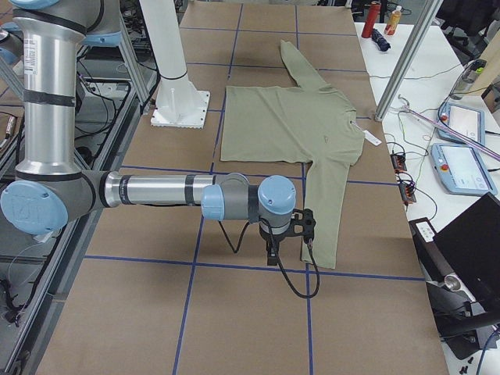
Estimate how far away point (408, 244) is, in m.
1.067
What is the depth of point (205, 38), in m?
1.878
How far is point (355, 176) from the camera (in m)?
1.243
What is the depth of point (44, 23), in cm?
51.1
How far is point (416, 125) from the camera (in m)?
1.572
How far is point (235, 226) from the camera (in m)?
1.105
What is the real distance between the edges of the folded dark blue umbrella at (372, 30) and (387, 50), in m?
0.220
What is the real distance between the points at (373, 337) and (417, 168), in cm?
85.3
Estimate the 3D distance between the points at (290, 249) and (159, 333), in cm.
50.7
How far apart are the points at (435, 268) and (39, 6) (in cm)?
134.7
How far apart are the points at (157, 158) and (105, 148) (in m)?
1.245
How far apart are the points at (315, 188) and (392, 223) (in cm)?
32.2
